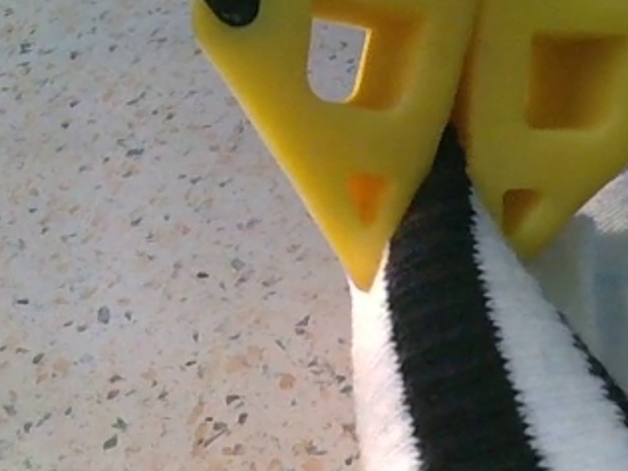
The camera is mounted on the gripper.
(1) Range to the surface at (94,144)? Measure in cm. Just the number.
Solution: 19.6
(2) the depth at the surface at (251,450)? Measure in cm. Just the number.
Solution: 12.6
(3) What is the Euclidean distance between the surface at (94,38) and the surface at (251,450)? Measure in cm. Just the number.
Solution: 14.5
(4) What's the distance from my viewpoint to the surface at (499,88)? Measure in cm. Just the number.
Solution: 7.7
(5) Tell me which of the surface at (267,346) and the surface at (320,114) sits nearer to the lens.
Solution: surface at (320,114)
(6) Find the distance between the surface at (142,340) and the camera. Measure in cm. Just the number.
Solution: 14.9
